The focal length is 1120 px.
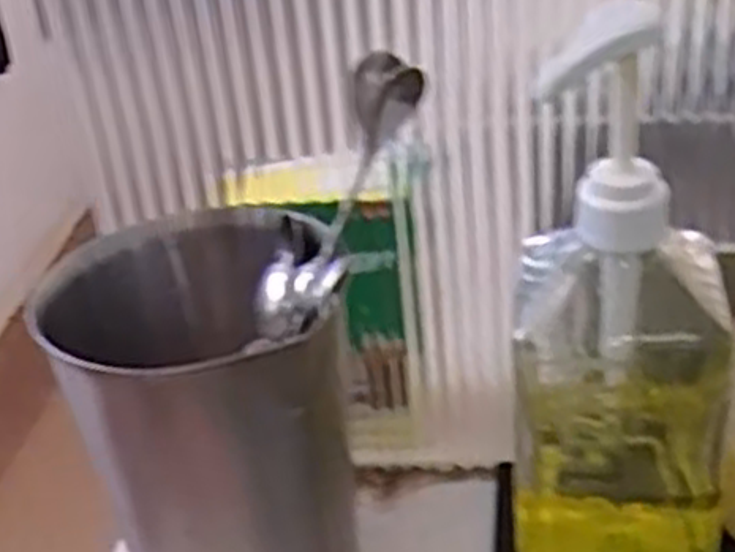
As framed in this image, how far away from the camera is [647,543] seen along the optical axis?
0.55 m

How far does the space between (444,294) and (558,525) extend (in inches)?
5.78

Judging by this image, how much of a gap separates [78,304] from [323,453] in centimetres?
14.4

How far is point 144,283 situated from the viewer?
585mm

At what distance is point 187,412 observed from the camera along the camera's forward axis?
482 millimetres

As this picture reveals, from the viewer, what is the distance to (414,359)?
25.52 inches

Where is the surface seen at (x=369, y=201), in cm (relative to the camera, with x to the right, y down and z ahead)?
(0.1, -3.9, 59.4)

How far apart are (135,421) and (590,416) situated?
7.94 inches

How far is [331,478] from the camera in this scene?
1.757ft

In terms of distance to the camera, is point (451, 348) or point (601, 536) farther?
point (451, 348)

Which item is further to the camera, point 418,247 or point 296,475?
point 418,247

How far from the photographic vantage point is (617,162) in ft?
1.61

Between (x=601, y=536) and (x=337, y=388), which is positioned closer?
(x=337, y=388)

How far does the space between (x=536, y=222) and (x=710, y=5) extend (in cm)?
31.7

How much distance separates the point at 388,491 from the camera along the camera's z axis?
643 millimetres

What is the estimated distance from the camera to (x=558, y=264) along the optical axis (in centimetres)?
52.1

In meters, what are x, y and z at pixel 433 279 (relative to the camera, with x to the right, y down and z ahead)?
(0.037, 0.002, 0.626)

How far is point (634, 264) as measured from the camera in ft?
1.62

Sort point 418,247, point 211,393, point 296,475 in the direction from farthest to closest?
point 418,247
point 296,475
point 211,393

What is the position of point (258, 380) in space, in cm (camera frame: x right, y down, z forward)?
(-4.6, 4.4, 47.6)

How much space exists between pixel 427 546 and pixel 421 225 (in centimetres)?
17.2

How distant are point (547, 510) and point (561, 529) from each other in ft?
0.04

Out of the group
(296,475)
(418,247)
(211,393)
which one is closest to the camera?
(211,393)
